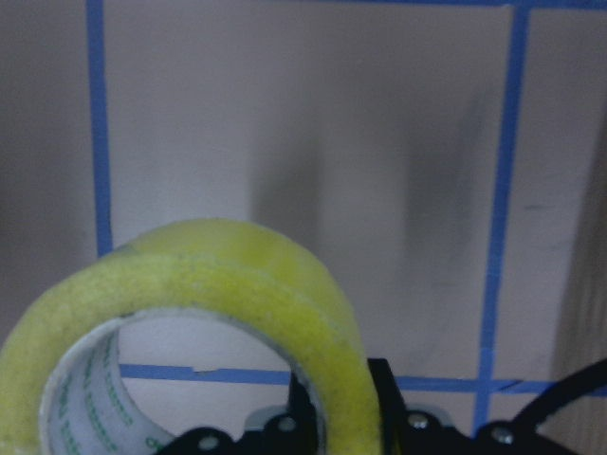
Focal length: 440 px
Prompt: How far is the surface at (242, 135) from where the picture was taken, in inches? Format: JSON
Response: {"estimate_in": 10.3}

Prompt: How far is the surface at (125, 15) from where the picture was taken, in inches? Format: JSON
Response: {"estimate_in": 9.9}

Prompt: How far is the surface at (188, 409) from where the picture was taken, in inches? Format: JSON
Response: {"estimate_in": 11.5}

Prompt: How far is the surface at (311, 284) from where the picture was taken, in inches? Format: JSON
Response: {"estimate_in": 5.1}

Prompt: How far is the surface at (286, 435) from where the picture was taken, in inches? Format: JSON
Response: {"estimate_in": 4.3}

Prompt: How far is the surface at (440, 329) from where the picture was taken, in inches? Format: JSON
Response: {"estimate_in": 11.0}

